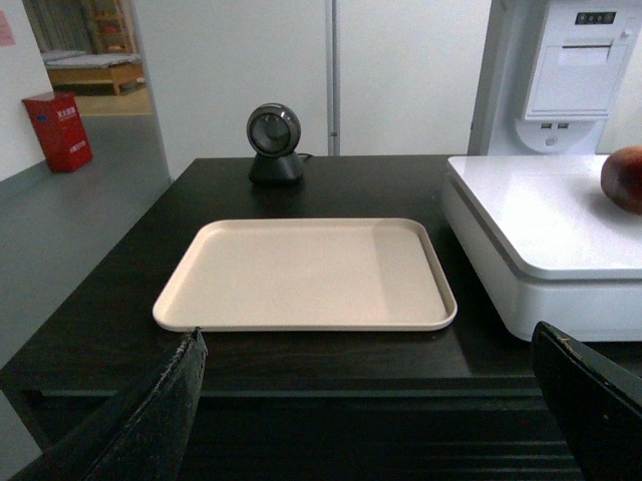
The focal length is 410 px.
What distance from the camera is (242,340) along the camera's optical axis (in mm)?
385

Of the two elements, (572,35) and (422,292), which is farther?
(572,35)

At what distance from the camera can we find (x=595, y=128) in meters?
0.608

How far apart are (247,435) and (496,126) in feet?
1.785

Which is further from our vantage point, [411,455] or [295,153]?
[295,153]

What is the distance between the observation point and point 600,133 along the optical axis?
0.620 m

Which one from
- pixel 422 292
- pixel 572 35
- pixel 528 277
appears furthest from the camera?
pixel 572 35

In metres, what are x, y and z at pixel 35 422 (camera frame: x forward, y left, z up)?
(0.373, 0.276, -0.162)

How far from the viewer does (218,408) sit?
14.04 inches

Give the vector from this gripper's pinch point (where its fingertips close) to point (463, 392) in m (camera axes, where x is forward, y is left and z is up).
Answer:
(0.242, -0.104, -0.099)

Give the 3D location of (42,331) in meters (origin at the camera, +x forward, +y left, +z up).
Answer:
(0.399, 0.288, -0.082)

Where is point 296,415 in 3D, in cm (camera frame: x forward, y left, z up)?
(35.4, 3.1, -14.7)

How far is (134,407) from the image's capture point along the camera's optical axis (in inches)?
2.83

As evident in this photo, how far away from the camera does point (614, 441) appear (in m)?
0.075

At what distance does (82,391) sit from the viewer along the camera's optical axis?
355 millimetres

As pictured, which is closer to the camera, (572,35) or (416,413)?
(416,413)

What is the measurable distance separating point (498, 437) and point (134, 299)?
1.281 feet

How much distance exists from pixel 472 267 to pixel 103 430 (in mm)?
424

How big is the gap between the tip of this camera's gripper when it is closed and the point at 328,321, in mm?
306

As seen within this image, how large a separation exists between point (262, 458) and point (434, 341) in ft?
0.651

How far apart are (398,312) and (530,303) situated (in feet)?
0.407

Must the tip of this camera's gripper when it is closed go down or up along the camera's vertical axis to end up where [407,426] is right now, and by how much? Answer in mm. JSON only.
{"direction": "down", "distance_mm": 133}

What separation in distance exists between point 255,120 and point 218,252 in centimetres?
27.4

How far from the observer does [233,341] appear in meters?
0.383

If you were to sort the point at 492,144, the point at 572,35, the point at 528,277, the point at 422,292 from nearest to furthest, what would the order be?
1. the point at 528,277
2. the point at 422,292
3. the point at 572,35
4. the point at 492,144

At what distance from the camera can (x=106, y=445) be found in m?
0.064

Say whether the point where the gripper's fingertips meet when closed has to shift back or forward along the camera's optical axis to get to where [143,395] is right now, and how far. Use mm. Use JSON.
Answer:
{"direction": "back", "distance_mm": 26}
